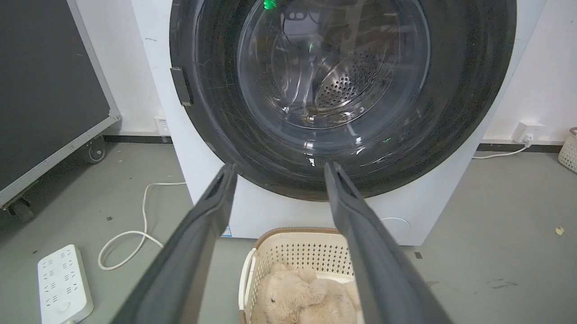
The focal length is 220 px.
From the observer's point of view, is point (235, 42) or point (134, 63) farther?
point (134, 63)

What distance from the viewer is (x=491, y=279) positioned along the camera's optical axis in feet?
1.80

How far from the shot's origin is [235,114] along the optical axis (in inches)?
15.58

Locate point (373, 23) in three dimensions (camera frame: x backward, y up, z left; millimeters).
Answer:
(-344, 215, -137)

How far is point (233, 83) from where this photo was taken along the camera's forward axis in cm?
38.3

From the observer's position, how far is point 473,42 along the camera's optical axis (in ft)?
0.95

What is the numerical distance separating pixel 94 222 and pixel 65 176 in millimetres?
432

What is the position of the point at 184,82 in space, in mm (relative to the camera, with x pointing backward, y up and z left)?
(-344, 118, 162)

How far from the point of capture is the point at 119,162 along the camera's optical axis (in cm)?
101.8

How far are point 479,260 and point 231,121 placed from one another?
0.76 meters

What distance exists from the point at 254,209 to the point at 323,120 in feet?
0.91

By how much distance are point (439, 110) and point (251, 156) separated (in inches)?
13.01

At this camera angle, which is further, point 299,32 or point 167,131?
point 167,131

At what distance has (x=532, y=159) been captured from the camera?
958 millimetres

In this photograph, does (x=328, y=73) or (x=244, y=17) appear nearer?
(x=244, y=17)

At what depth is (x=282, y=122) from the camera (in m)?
0.45

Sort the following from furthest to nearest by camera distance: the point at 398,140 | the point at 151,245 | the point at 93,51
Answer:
the point at 93,51 > the point at 151,245 > the point at 398,140

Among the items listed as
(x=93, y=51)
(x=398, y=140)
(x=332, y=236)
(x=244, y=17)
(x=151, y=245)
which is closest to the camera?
(x=244, y=17)

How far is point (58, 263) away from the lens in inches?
22.52

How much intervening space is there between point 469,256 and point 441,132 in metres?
0.48

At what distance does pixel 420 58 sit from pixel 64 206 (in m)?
1.20

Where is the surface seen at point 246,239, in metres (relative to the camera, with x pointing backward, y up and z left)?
(-0.655, -0.243, 0.121)

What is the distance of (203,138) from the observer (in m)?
0.41
